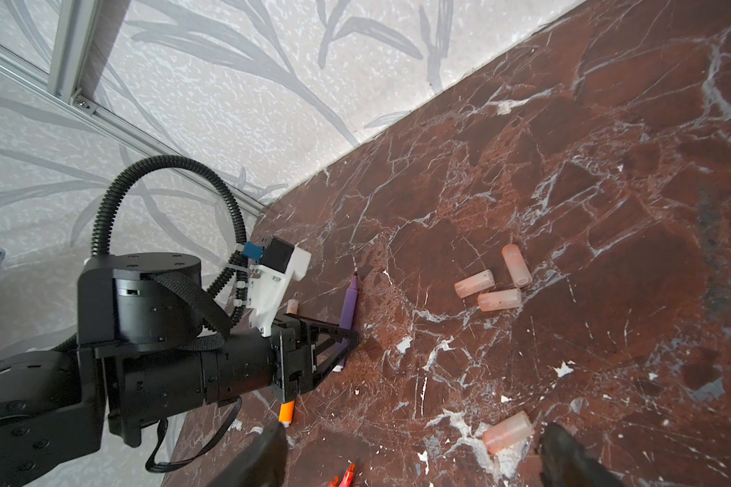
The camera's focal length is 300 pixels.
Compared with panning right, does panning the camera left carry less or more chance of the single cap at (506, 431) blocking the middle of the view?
Less
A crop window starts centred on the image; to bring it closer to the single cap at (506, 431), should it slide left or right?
Right
